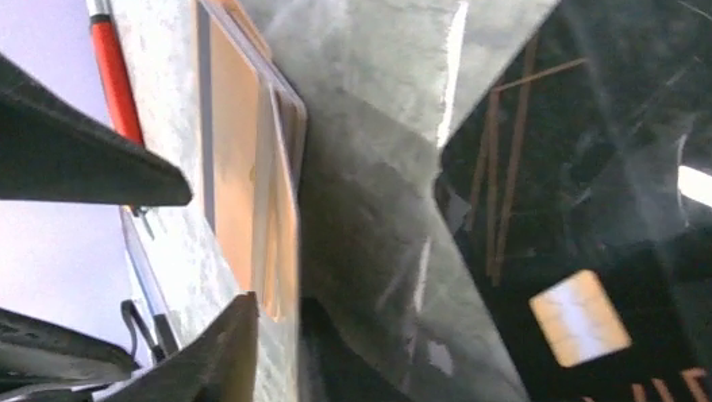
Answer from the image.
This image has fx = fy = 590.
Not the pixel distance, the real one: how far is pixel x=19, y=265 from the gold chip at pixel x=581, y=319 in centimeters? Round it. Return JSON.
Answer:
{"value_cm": 69}
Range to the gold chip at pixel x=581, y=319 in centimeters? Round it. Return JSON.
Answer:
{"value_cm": 6}
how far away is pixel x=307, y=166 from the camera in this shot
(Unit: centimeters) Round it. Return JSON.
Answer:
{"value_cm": 15}
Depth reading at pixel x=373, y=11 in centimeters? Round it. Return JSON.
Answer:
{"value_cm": 11}
